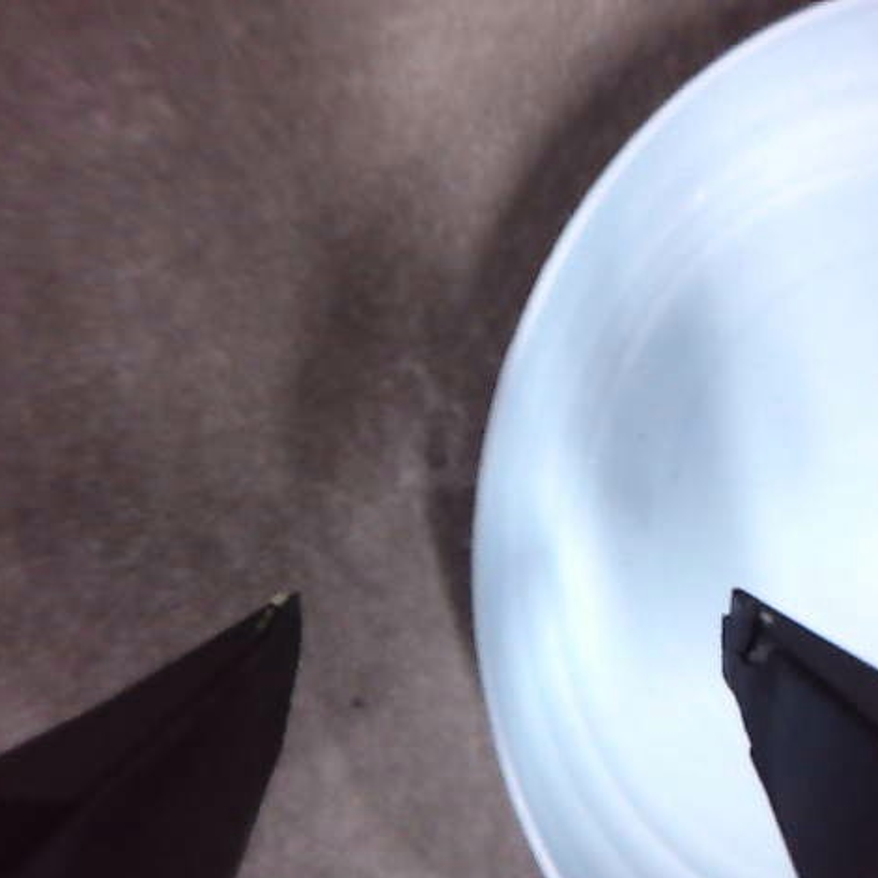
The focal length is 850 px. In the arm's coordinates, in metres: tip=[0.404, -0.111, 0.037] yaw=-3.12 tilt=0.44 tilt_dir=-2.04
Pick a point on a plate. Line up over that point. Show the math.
Plate: pixel (800, 378)
Spot straight below the gripper: (497, 609)
Offset right in the image ≈ 0.065 m
Offset up in the image ≈ 0.043 m
Image right, in the arm's axes = (cos(yaw), sin(yaw)) = (cos(-3.12), sin(-3.12)) = (-1.000, -0.022)
Image up, in the arm's axes = (-sin(yaw), cos(yaw)) = (0.022, -1.000)
Move = offset right * image right + offset up * image up = 0.065 * (-1.000, -0.022) + 0.043 * (0.022, -1.000) = (-0.064, -0.044) m
New position = tip + move = (0.404, -0.111) + (-0.064, -0.044) = (0.340, -0.155) m
Length of the move = sqrt((-0.064)^2 + (-0.044)^2) = 0.078 m
Lined up before moving (within 0.02 m)? 0.078 >= 0.02, so no
